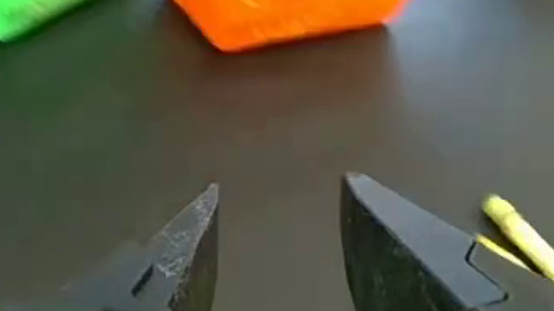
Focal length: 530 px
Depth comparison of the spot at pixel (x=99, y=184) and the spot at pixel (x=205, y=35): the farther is the spot at pixel (x=205, y=35).
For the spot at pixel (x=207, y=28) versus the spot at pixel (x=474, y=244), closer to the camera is the spot at pixel (x=474, y=244).
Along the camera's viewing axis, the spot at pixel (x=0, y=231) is 18.5 centimeters out.
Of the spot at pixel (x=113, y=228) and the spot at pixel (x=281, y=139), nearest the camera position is the spot at pixel (x=113, y=228).
